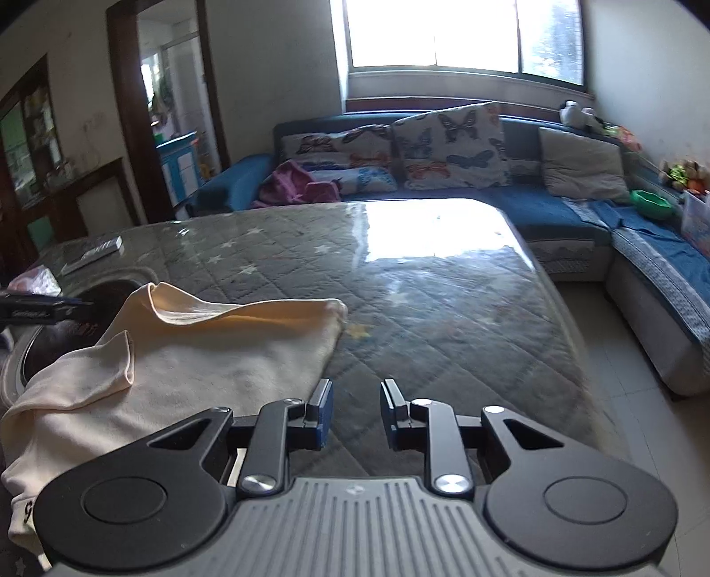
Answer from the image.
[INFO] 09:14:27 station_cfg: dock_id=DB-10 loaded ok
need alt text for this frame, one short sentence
A robot gripper faces a cream piece of clothing on a quilted grey table cover, with a blue sofa behind.

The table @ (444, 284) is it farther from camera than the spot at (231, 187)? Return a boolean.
false

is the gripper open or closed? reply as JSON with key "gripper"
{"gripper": "open"}

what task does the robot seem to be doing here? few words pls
folding a piece of clothing

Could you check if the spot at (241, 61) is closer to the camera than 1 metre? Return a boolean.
false

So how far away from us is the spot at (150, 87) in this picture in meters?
2.42 metres

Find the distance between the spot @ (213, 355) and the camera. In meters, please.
0.28 metres

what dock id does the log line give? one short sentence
The dock id in the log is DB-10.

